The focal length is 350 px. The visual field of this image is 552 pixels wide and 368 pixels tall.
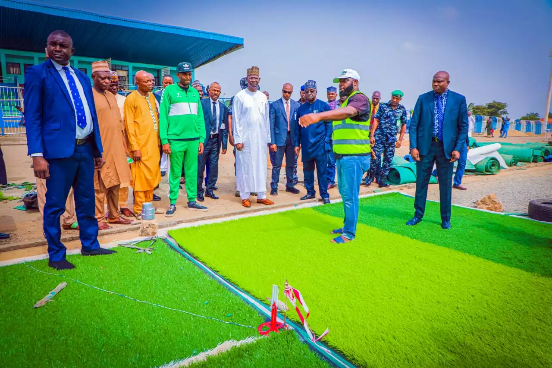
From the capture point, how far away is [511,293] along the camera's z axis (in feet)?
9.78

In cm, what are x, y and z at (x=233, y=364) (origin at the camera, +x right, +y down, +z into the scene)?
(-25, 106, 203)

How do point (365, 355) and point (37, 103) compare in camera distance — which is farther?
point (37, 103)

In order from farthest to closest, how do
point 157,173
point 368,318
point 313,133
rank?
point 313,133 > point 157,173 > point 368,318

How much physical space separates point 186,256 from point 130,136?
2.14 meters

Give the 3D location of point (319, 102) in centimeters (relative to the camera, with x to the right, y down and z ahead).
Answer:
(80, -150, 638)

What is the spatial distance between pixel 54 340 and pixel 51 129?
1.90 meters

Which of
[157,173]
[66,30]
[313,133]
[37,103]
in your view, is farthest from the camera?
[66,30]

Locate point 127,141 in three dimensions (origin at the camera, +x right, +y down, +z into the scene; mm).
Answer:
(-2127, -613, 4961)

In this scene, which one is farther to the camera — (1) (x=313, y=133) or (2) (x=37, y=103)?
(1) (x=313, y=133)

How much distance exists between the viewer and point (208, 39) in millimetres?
23953

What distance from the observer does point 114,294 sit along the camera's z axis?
2.81m

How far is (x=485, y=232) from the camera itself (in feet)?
15.5

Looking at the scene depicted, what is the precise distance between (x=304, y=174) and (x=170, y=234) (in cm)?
298

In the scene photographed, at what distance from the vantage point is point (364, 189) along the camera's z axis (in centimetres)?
770

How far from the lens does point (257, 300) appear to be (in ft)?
9.10

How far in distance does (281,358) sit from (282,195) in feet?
16.0

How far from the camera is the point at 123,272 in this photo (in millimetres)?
3252

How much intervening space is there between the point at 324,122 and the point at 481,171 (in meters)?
6.48

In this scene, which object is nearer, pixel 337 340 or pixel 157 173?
pixel 337 340

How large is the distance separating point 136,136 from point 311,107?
3121 millimetres

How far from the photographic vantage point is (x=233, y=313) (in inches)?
101

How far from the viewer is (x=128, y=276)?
3.17 metres
